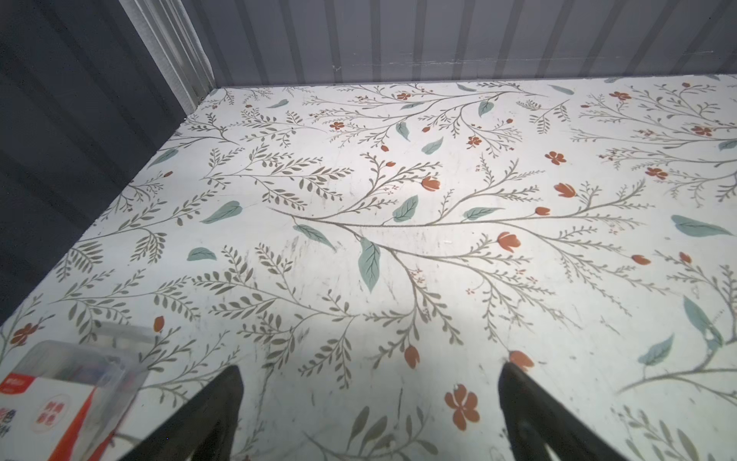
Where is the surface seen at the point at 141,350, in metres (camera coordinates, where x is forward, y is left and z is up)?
(0.150, 0.132, -0.065)

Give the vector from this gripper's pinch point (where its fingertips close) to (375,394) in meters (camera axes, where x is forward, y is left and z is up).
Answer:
(0.034, -0.004, -0.027)

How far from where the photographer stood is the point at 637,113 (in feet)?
0.852

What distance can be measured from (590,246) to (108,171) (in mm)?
444

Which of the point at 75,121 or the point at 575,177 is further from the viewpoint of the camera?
the point at 75,121

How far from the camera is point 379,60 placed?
0.366 metres

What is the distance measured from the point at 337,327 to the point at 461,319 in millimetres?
72

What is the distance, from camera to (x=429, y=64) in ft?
1.185

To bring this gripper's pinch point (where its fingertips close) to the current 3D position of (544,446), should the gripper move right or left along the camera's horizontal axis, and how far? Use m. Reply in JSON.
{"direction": "right", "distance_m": 0.054}

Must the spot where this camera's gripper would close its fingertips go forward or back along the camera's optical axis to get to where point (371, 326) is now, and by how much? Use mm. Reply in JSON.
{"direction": "forward", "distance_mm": 55}

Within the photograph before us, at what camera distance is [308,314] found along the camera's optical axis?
157 millimetres

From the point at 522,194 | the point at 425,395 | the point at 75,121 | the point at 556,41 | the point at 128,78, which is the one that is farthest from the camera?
the point at 556,41

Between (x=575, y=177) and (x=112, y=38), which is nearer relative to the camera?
(x=575, y=177)

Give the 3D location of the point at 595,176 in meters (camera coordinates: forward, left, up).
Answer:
(0.211, -0.187, 0.041)

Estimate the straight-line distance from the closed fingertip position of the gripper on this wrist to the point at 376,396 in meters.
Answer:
0.044

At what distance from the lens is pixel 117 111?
0.946ft

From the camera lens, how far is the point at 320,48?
36.2 centimetres

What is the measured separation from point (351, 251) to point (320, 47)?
31.6cm

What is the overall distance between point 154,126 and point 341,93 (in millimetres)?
242

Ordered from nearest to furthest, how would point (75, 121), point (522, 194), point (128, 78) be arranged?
point (522, 194), point (75, 121), point (128, 78)

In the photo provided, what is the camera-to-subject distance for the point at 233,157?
0.847 feet

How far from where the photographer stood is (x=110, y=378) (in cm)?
12.2

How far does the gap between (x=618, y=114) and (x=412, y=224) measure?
25.4 centimetres

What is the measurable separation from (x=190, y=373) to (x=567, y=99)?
40.4 centimetres

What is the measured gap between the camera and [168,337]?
153mm

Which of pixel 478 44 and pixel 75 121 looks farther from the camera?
pixel 478 44

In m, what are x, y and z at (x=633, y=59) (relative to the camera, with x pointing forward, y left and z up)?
(0.335, -0.345, 0.208)
